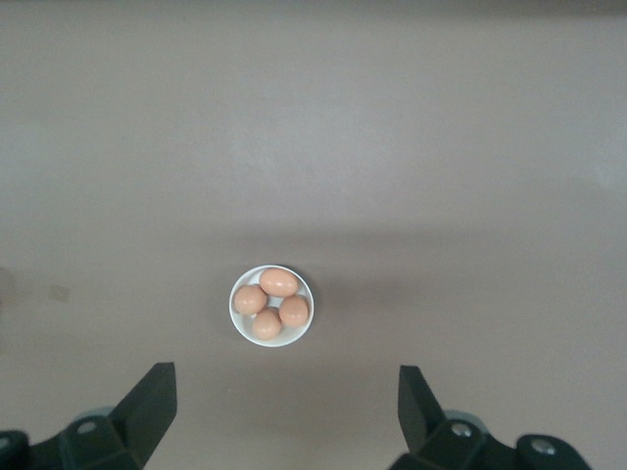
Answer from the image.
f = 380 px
How far away does the surface at x=555, y=130 sit from the point where this was shot? Use centimeters. Round it. Leave out the unit. Answer: 55
Is the surface at x=154, y=63 less than 30 cm from the camera? True or false? Answer: false
Check: the surface at x=97, y=255 nearer than 30 cm to camera? True or false? Answer: false
